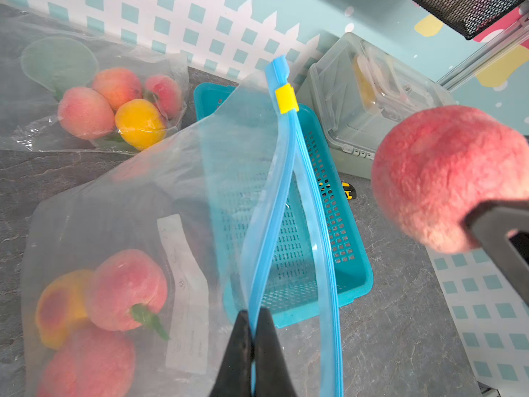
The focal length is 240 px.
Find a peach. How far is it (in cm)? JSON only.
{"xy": [85, 112], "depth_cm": 33.9}
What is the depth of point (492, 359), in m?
0.586
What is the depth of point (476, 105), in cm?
67.7
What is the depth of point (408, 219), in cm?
13.2
